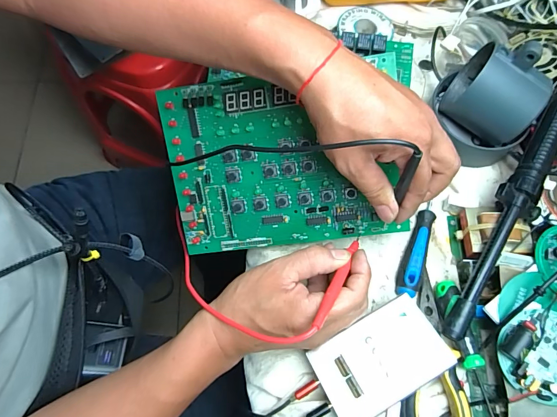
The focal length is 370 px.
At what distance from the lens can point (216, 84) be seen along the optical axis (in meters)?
0.342

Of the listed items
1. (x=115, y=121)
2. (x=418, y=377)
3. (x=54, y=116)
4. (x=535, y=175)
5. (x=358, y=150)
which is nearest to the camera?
(x=358, y=150)

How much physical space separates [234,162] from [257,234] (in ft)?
0.241

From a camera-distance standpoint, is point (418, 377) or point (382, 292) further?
point (382, 292)

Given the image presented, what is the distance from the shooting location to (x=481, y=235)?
1.127 ft

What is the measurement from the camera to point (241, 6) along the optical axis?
0.244 meters

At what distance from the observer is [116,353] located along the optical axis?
0.360 meters

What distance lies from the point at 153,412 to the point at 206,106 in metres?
0.258

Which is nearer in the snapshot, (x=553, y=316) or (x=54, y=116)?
(x=553, y=316)

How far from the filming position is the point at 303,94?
0.841 feet

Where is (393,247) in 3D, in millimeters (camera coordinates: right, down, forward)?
(119, 41, 373)

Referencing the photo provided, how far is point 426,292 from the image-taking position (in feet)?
1.143

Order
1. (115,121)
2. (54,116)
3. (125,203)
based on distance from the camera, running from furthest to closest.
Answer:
(54,116)
(115,121)
(125,203)

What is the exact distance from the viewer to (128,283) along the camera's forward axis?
432mm

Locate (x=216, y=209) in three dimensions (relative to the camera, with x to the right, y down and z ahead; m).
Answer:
(-0.060, 0.001, 0.367)

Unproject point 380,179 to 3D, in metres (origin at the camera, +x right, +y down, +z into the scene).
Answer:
(0.079, -0.022, 0.279)

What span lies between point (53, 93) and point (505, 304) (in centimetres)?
140.6

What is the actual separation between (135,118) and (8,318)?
888mm

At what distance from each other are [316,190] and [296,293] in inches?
4.09

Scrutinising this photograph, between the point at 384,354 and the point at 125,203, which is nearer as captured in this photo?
the point at 384,354

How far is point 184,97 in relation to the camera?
13.72 inches

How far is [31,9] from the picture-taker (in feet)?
0.901

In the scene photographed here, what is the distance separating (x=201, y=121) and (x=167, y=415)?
249 mm
